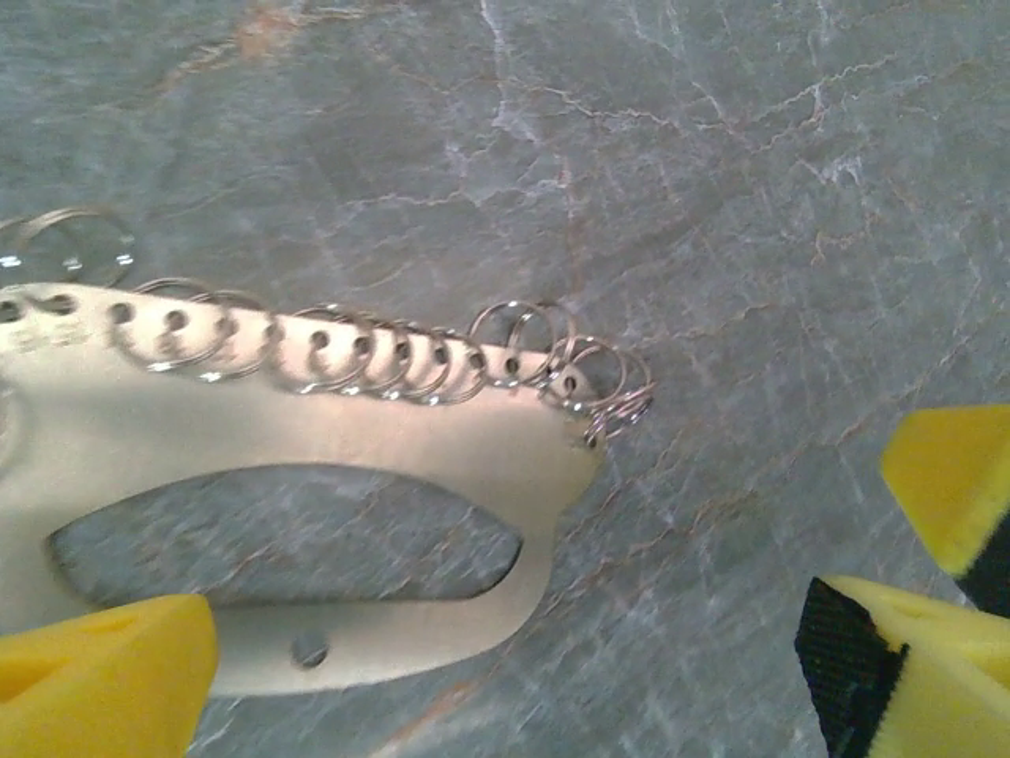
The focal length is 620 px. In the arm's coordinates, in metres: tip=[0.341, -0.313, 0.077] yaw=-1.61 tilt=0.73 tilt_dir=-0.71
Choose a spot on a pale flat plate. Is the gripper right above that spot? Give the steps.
Pale flat plate: at (191, 420)
Going straight down, the gripper lands at: (382, 549)
Offset right in the picture ≈ -0.042 m
Offset up in the picture ≈ 0.030 m
Picture right, in the arm's axes = (cos(yaw), sin(yaw)) = (cos(-1.61), sin(-1.61)) = (-0.039, -0.999)
Picture up, in the arm's axes = (-sin(yaw), cos(yaw)) = (0.999, -0.039)
Move = offset right × picture right + offset up × picture up = -0.042 × (-0.039, -0.999) + 0.030 × (0.999, -0.039) = (0.032, 0.041) m
New position = tip + move = (0.341, -0.313) + (0.032, 0.041) = (0.373, -0.272) m
Distance to move = √(0.032² + 0.041²) = 0.052 m
Lined up (within 0.02 m)? 0.052 ≥ 0.02, so no
